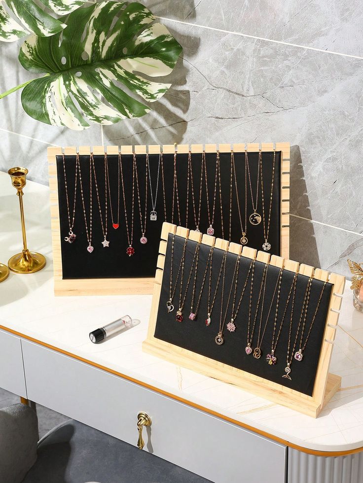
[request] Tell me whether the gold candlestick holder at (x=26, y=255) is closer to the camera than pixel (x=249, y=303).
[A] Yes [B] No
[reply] B
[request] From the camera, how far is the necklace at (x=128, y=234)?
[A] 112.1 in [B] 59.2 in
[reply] B
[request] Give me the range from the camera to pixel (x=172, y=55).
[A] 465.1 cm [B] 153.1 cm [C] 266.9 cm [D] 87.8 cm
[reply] B
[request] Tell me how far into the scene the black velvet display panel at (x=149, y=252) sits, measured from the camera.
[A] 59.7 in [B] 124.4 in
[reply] A
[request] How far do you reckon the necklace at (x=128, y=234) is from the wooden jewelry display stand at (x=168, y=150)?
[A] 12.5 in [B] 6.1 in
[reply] B
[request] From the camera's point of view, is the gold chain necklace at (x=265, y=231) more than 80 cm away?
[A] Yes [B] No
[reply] A
